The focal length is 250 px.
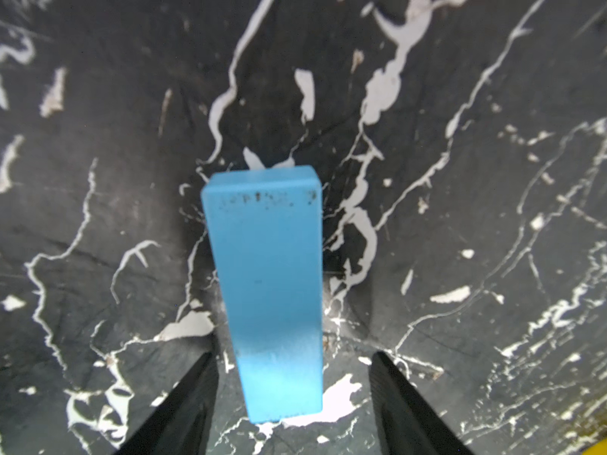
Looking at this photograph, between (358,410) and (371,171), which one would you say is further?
(358,410)

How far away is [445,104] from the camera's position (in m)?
0.067

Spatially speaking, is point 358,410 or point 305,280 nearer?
point 305,280

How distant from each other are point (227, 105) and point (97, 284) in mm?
67

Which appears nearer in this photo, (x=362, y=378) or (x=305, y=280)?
(x=305, y=280)

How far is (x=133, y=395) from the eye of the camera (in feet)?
0.338

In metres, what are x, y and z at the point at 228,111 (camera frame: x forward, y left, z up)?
(0.062, 0.019, 0.027)

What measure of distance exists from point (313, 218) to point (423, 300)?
6.1 centimetres

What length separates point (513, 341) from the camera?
112mm

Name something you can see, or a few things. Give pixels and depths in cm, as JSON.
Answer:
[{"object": "blue block", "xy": [266, 276], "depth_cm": 6.6}]

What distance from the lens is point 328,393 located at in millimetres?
115

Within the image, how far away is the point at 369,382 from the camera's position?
0.114 meters

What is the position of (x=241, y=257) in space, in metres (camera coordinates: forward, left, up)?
(0.063, 0.015, -0.007)

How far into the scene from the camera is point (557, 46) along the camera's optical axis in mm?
64

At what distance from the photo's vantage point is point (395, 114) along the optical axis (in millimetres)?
66

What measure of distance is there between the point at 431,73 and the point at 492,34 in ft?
0.050

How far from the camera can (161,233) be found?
0.242 ft

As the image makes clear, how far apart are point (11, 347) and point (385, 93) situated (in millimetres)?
144
